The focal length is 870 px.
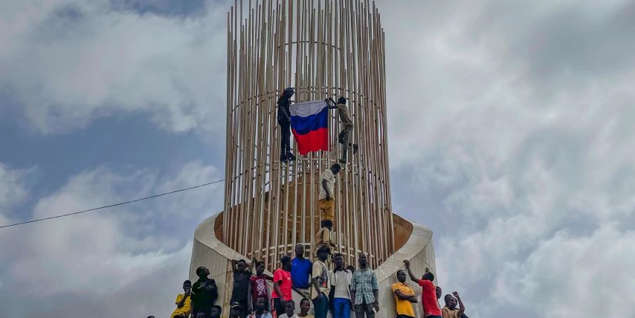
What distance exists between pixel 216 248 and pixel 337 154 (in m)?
2.95

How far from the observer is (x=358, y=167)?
55.1 ft

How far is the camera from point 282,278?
12.9 meters

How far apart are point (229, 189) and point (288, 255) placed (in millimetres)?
2264

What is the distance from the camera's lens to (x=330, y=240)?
14.5 meters

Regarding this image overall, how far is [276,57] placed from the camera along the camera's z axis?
57.5ft

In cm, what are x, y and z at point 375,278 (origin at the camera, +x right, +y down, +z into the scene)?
(85, 174, 1266)

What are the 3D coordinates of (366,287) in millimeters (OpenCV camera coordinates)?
(717, 1854, 12612)

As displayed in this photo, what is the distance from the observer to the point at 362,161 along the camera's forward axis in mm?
16971

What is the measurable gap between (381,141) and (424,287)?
182 inches

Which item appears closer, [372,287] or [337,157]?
[372,287]

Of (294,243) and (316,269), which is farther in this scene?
(294,243)

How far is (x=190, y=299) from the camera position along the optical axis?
14.0 m

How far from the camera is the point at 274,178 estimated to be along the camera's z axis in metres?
16.6

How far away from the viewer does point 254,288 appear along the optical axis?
1340cm

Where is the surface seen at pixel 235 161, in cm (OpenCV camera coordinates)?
(-162, 6, 1717)

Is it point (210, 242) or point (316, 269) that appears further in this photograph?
point (210, 242)

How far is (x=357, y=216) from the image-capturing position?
1625 centimetres

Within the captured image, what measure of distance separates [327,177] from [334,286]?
2.73 m

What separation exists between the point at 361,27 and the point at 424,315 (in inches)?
268

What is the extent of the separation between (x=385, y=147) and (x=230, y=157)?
10.4ft
